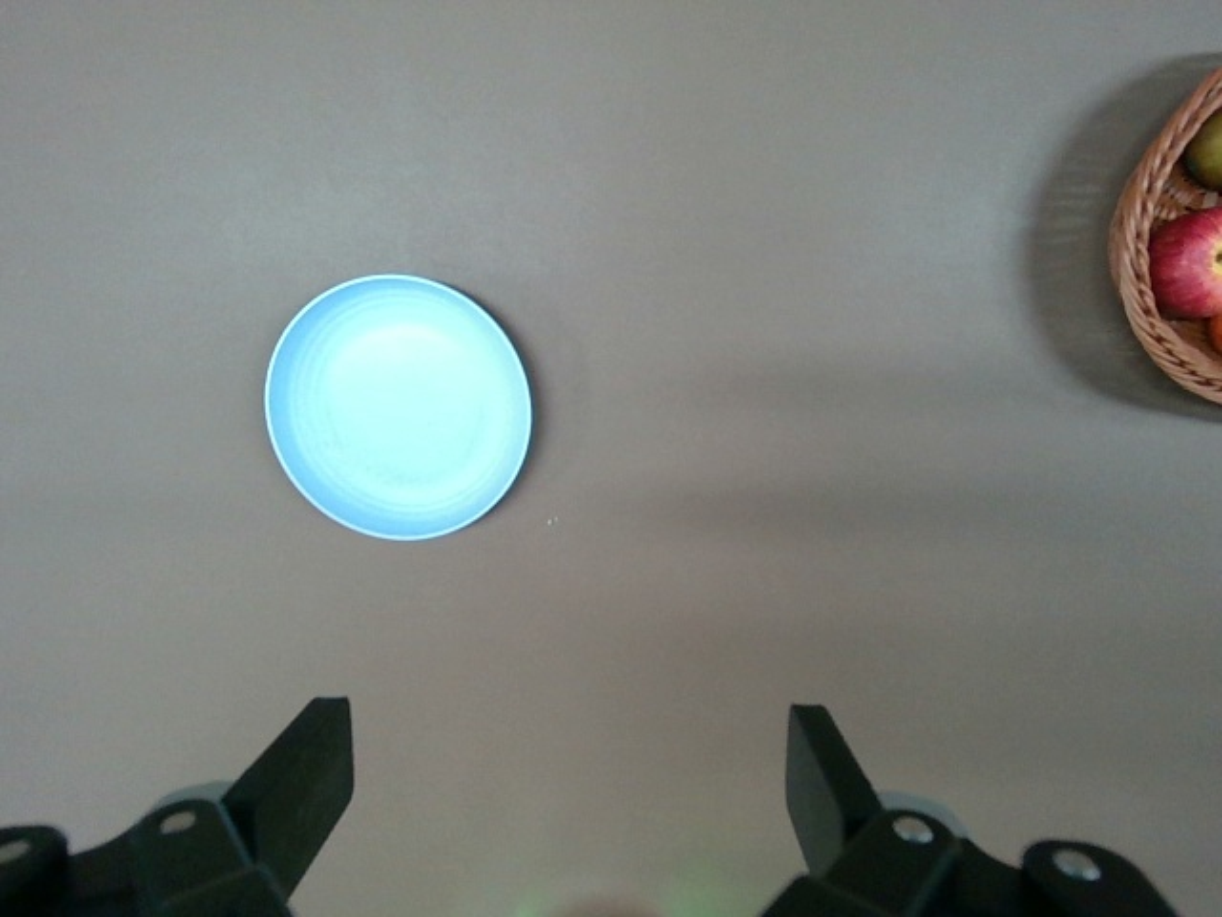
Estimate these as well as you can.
Q1. Does the blue plate fit in 10 cm of space side to side?
A1. no

Q2. distance camera the apple at [1186, 247]
Use centimeters.
A2. approximately 48.1 cm

